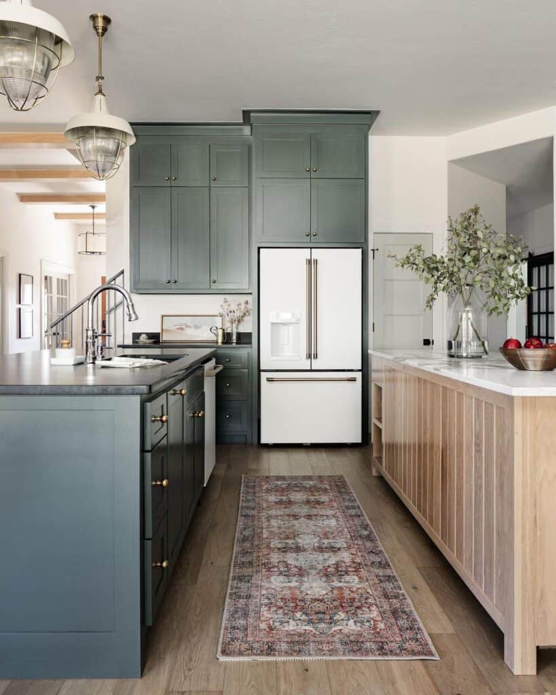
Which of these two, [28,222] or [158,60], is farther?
[28,222]

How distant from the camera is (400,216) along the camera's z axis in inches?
217

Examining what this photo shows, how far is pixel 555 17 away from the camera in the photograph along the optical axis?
3.40 meters

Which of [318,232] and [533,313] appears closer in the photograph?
[318,232]

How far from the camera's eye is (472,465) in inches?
80.4

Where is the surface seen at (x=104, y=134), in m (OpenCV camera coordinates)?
(-0.92, -1.13, 2.99)

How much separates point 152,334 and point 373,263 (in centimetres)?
228

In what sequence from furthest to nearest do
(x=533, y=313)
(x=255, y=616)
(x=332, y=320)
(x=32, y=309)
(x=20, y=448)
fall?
(x=32, y=309) → (x=533, y=313) → (x=332, y=320) → (x=255, y=616) → (x=20, y=448)

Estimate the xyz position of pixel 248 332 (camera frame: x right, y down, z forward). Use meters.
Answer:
(-0.30, -0.15, 5.59)

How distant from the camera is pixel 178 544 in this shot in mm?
2324

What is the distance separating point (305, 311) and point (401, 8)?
2407mm

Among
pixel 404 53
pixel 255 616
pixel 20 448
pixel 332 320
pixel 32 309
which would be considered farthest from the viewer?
pixel 32 309

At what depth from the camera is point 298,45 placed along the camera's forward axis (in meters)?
3.71

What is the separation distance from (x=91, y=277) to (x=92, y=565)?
383 inches

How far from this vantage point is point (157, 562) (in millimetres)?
1891

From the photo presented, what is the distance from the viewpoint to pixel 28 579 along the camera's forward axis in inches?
66.6

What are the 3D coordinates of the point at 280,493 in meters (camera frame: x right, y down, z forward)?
(0.02, 0.93, 3.60)

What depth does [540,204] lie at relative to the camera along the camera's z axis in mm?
6957

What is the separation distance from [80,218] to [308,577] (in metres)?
8.74

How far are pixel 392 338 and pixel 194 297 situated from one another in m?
1.99

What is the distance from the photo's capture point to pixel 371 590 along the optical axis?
2266mm

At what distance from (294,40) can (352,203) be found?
162 cm

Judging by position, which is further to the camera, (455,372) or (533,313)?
(533,313)
